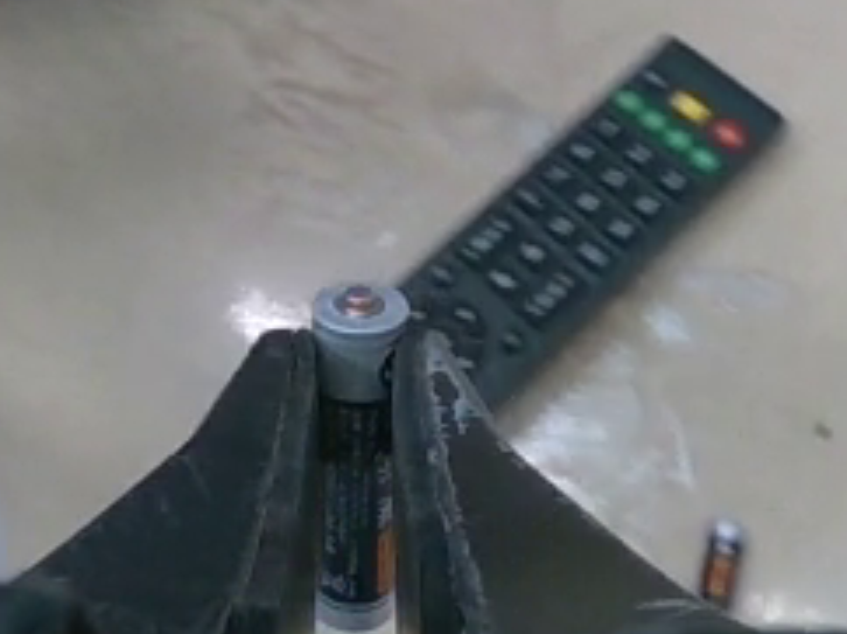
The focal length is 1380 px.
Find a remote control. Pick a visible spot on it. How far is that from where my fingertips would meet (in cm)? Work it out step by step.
Where the fingertips would meet: at (358, 362), depth ≈ 14.9 cm
Remote control: at (596, 208), depth ≈ 40.1 cm
Ahead = object depth - fingertip depth = 40.1 - 14.9 = 25.2 cm
Right of the fingertips ≈ 6.7 cm
Down from the fingertips ≈ -1.4 cm
Distance = √(ahead² + right² + down²) = √(25.2² + 6.7² + (-1.4)²) = 26.1 cm
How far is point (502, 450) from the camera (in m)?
0.108
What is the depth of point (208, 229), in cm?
45.7
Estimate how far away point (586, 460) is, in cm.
39.2
